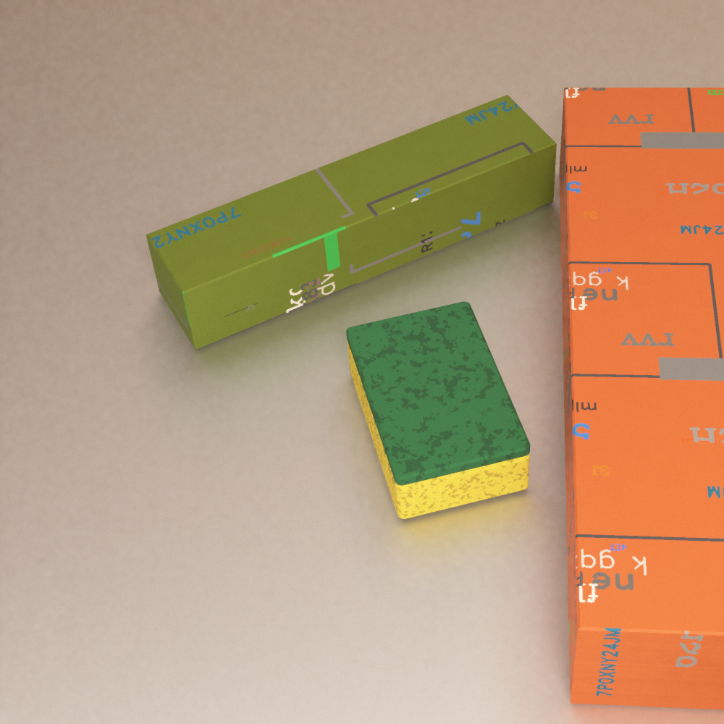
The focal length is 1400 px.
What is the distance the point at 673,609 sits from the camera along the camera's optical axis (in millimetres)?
486

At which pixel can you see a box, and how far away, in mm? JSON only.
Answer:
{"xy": [352, 220], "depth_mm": 650}

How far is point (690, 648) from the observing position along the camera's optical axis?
487 millimetres

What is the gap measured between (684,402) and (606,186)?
0.130m

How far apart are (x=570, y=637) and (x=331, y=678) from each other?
9.3cm

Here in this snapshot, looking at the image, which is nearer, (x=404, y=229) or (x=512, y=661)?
(x=512, y=661)

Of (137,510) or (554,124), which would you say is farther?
(554,124)

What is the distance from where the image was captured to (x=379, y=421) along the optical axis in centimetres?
58.2

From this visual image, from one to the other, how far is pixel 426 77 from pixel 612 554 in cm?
36.6

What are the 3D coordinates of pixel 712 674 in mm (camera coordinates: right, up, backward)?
(125, -111, -499)

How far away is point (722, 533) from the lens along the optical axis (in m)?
0.506

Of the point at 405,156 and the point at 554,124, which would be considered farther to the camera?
the point at 554,124

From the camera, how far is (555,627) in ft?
1.792

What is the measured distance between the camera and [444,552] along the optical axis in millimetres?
572

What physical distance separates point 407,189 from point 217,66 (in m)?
0.195

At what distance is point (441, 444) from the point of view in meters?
0.571

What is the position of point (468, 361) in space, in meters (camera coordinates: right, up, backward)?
(0.045, 0.000, -0.600)

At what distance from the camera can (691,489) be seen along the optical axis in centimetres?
52.0
